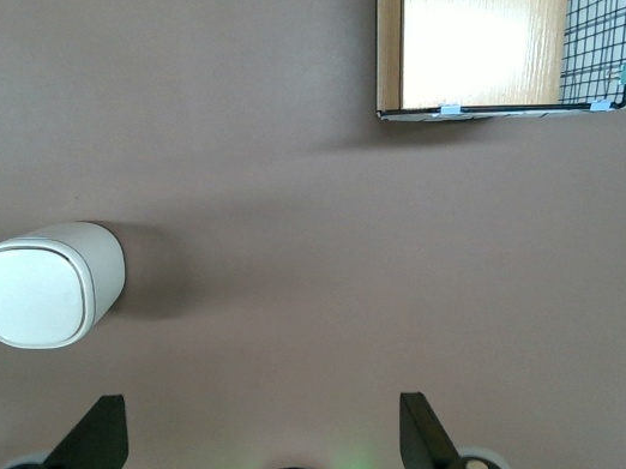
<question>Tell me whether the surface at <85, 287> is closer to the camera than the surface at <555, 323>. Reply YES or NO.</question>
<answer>YES.</answer>
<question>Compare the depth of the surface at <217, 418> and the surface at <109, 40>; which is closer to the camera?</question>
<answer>The surface at <109, 40>.</answer>
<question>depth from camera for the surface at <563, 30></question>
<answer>~450 millimeters.</answer>
